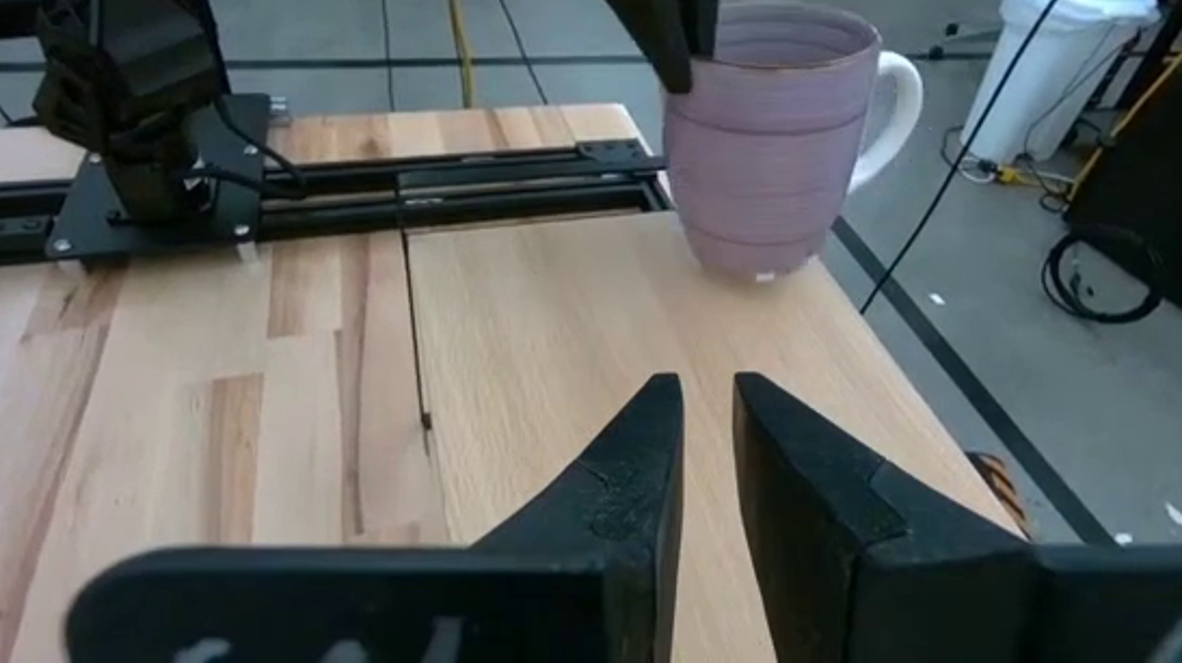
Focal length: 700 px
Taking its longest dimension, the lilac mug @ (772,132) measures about 0.12m.
